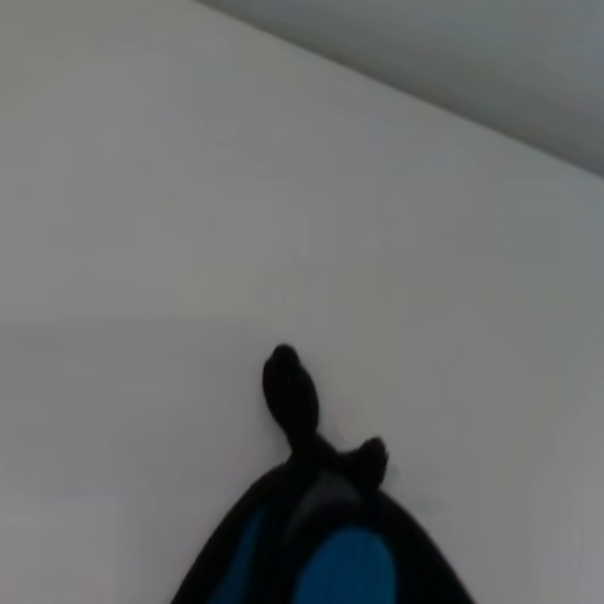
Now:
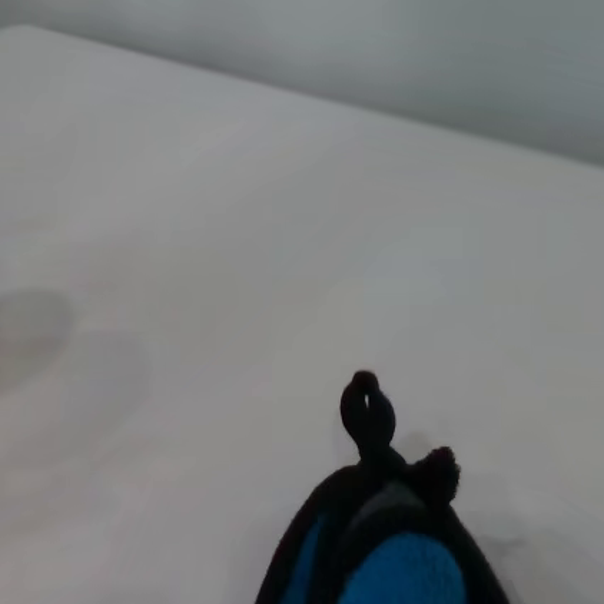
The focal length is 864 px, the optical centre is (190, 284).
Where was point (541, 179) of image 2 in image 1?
[224, 59]
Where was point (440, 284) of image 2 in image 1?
[112, 165]
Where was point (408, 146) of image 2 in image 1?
[99, 5]
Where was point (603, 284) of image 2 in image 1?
[264, 176]
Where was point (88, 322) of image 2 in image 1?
out of view
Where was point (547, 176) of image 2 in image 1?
[230, 56]
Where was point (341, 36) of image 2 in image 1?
out of view
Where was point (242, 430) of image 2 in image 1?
out of view
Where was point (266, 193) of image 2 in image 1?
out of view
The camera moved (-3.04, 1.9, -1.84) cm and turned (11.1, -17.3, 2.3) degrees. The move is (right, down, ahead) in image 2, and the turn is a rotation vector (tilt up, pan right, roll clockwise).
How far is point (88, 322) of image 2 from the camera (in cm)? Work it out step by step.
Same point in image 1: out of view, so can't triangulate
Depth ≈ 39.6 cm
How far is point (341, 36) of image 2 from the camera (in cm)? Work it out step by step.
Same point in image 1: out of view, so can't triangulate
Depth ≈ 50.9 cm
